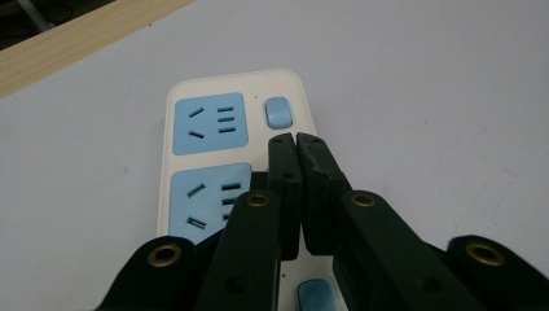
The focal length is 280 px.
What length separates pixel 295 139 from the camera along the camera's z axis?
0.107 metres

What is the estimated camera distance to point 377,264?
56mm

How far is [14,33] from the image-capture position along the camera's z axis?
1.268 metres

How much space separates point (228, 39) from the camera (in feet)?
0.697

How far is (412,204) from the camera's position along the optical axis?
139 mm

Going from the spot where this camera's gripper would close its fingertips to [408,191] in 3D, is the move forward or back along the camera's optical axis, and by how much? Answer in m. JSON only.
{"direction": "forward", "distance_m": 0.031}

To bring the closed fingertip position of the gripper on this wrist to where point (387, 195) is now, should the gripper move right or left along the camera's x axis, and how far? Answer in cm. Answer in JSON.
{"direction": "right", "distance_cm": 4.7}

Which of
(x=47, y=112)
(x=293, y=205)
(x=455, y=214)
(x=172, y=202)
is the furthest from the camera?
(x=47, y=112)

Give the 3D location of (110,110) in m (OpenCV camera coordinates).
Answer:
(-0.105, -0.029, 0.179)

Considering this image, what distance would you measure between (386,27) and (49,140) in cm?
24.1

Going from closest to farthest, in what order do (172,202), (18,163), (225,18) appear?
(172,202) < (18,163) < (225,18)

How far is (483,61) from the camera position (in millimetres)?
189

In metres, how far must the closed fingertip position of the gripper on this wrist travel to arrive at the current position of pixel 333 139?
0.056

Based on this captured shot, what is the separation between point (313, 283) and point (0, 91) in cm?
27.5

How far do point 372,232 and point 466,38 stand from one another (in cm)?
20.9

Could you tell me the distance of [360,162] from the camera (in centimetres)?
15.3

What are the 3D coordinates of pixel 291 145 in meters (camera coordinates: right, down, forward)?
(0.006, -0.004, 0.099)

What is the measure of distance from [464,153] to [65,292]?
20.8 centimetres

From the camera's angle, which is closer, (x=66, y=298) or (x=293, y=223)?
(x=293, y=223)

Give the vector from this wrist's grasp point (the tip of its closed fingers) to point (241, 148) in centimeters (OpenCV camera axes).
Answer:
(-2.5, -0.5, 1.4)

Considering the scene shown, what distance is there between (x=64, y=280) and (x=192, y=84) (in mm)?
109

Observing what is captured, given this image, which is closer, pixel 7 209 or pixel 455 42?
pixel 7 209

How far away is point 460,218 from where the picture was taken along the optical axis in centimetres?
13.4

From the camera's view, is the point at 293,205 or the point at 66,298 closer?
the point at 293,205

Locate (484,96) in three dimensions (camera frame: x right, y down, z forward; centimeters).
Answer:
(13.0, -3.7, 17.3)

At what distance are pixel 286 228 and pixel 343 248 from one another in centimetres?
1.6

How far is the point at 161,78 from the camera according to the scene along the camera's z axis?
0.633 feet
